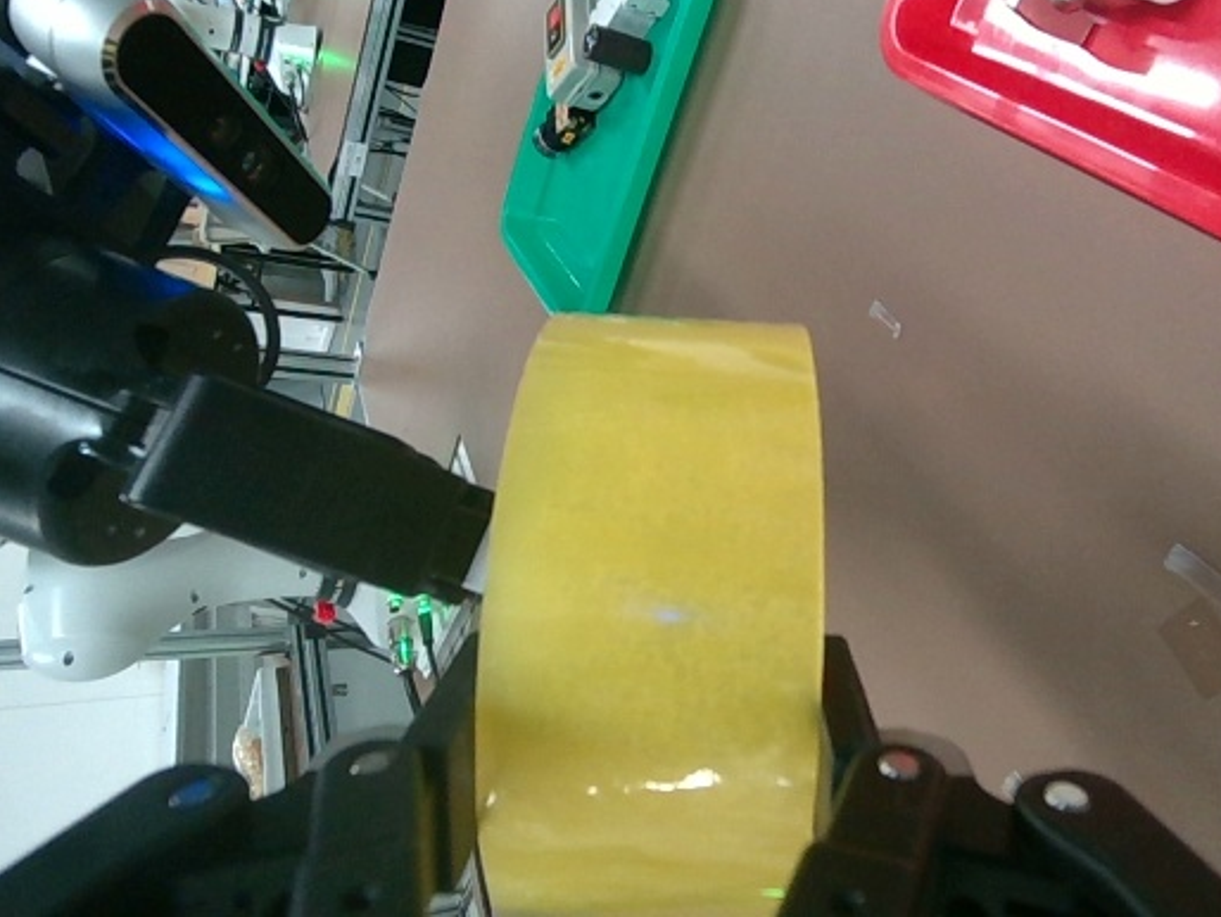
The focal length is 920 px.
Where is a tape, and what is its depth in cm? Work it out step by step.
Pixel: (652, 621)
Endpoints: (482, 614), (820, 621)
Span in pixels = √((820 − 482)² + (621 − 614)²) = 338 px
True span ≈ 5.0 cm
Distance = focal length × true span / span in pixels = 920 × 5.0 / 338 = 13.6 cm
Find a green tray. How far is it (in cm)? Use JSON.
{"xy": [571, 210], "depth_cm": 87.8}
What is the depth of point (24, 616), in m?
0.749
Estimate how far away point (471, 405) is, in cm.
107.4
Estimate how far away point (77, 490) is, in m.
0.190
